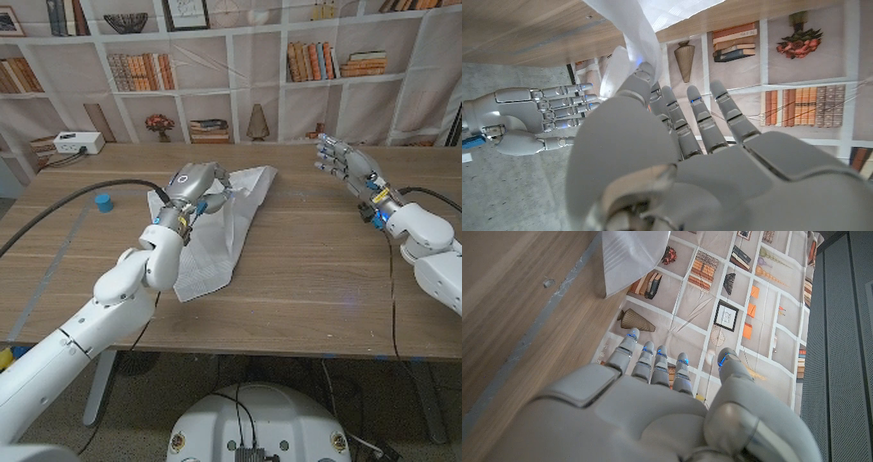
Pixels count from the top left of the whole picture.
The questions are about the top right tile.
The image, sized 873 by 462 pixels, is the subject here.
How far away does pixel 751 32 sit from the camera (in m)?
0.429

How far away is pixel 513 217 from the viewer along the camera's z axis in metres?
0.660

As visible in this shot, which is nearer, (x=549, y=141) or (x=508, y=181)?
(x=549, y=141)

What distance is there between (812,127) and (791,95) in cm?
10.4

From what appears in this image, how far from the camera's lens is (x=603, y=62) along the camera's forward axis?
69.2 cm

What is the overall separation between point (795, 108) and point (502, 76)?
1.128 m

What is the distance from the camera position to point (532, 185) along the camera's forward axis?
2.375 feet

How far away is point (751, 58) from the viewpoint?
17.31 inches

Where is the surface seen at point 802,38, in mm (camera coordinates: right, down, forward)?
(373, -200, 387)

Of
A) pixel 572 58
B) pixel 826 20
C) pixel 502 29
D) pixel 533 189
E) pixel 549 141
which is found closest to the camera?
pixel 549 141

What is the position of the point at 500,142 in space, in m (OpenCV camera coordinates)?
(-0.279, 0.036, 0.244)

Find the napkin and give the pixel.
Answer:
(639, 38)

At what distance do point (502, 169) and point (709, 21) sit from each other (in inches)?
38.69

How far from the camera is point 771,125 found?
0.450m

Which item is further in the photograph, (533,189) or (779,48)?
(533,189)

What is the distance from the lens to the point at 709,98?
514 millimetres

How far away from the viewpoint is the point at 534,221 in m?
0.732

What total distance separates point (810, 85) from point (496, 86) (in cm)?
114.9
